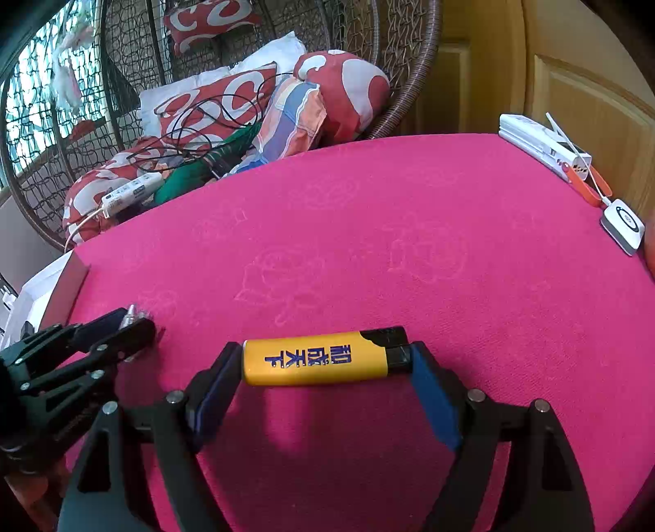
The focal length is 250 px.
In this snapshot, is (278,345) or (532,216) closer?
(278,345)

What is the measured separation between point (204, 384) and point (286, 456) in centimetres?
5.3

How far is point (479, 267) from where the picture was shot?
0.461 feet

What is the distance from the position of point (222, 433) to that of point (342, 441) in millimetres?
62

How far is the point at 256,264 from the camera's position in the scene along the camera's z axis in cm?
17.8

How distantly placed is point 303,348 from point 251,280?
0.256 feet

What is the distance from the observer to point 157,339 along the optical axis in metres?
0.15

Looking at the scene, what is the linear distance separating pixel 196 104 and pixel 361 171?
0.61 m

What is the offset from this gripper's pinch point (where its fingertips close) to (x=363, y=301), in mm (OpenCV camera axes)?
(21, -22, 13)

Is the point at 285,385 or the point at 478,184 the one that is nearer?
the point at 285,385

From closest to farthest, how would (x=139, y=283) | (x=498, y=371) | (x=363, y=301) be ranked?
(x=498, y=371) < (x=363, y=301) < (x=139, y=283)

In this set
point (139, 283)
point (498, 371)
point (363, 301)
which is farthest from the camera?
point (139, 283)

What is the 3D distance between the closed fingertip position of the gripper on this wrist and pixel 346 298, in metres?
0.03

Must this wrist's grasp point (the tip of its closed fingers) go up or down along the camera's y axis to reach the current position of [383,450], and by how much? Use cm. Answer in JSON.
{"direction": "down", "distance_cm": 4.1}

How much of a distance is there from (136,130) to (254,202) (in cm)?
72.7

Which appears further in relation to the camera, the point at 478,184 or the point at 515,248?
the point at 478,184

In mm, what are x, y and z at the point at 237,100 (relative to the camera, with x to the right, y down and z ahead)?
(-236, -472, 525)

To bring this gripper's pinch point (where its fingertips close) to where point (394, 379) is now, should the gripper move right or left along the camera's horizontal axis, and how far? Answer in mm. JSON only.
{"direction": "right", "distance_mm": 32}

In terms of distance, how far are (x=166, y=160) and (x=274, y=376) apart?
0.63 meters

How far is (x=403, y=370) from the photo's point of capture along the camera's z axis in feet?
0.34

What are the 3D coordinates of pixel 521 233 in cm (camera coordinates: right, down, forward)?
(15.2, -3.3, 15.0)

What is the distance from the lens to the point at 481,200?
18.1 cm

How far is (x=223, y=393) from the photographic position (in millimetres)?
86

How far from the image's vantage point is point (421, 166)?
0.750ft

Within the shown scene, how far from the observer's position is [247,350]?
10.9cm

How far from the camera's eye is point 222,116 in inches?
20.95

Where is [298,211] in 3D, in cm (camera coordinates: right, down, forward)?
(-2.3, -5.5, 21.0)
